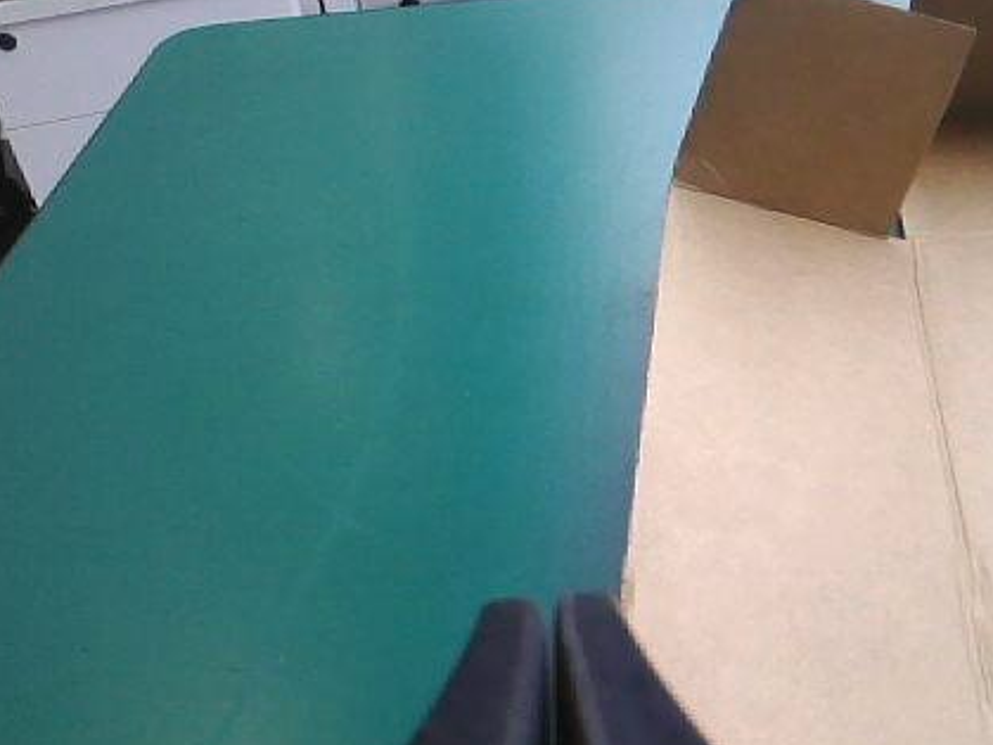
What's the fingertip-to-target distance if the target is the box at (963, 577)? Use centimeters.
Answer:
24.7 cm.
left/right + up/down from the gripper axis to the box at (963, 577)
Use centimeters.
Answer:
12.1 cm right, 10.0 cm down.
